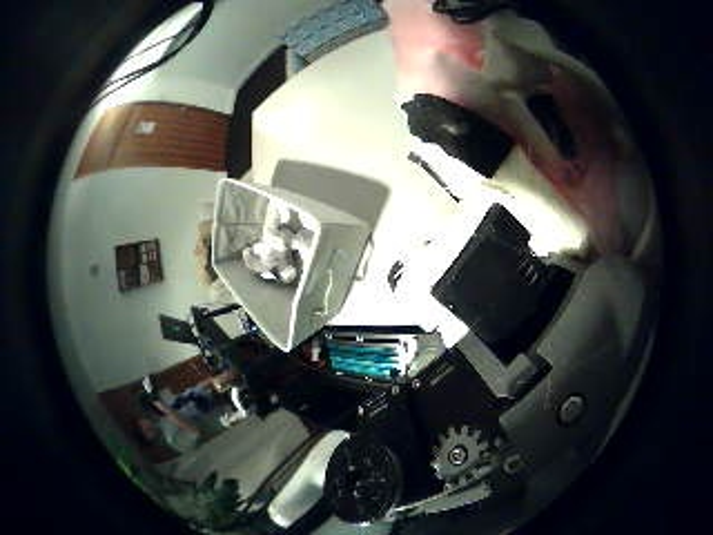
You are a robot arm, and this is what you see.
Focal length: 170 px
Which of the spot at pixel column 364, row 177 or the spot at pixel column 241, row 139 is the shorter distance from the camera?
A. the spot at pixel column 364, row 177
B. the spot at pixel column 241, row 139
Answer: A
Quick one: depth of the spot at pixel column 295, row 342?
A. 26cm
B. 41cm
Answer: A
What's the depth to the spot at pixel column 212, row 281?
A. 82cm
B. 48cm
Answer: A
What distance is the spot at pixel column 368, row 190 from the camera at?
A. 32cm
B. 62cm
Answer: A
